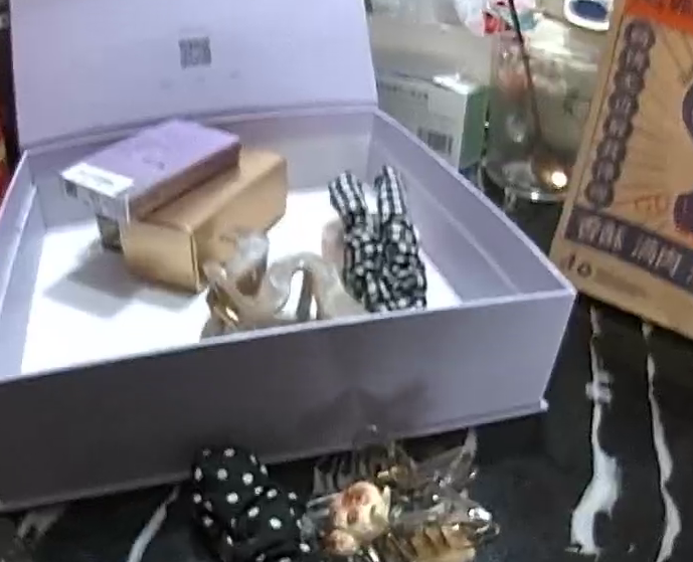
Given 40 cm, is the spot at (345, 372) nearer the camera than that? yes
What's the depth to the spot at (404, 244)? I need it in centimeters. 27.4 cm.
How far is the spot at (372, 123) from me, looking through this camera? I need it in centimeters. Somewhere near 39.6 cm.
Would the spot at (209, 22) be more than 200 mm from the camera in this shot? yes
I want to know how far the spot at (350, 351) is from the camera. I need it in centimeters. About 20.1 cm.
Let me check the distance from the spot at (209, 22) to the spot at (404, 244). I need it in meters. approx 0.202 m
